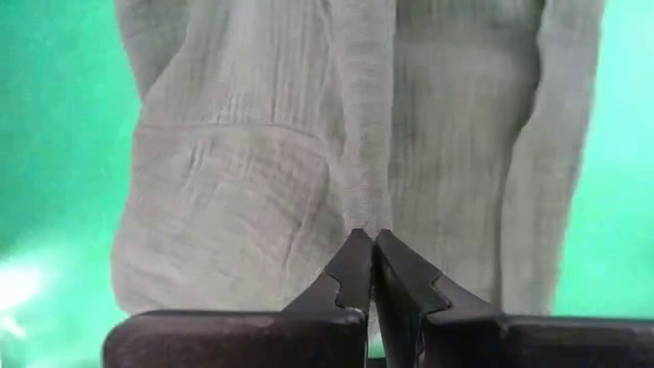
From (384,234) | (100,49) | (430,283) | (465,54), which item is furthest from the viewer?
(100,49)

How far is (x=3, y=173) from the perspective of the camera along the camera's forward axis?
30.0 cm

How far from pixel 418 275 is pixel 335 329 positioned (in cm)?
4.2

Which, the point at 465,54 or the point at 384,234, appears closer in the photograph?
the point at 384,234

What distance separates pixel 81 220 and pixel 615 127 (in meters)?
0.41

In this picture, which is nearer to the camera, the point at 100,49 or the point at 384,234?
the point at 384,234

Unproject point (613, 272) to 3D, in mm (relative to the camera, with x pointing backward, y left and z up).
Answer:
(-212, -184, -55)

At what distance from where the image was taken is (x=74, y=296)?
297 mm

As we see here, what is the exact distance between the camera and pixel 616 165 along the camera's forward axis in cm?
20.6

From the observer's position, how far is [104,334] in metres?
0.29

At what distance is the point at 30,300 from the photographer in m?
0.30

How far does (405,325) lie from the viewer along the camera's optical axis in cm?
6.6

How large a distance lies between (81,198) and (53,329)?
0.13 metres

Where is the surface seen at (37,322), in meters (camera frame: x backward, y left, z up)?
(-0.306, 0.274, -0.126)

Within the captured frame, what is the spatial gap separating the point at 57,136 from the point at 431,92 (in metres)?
0.31

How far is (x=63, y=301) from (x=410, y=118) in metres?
0.34

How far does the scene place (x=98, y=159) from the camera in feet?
0.91

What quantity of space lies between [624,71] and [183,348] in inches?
10.71

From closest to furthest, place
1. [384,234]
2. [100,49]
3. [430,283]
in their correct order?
[430,283]
[384,234]
[100,49]

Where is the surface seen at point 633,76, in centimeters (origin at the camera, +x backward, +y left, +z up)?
(-20.1, -18.6, 6.9)

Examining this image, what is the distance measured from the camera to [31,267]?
30.3cm

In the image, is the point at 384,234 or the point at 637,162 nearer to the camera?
the point at 384,234

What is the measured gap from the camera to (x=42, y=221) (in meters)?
0.30
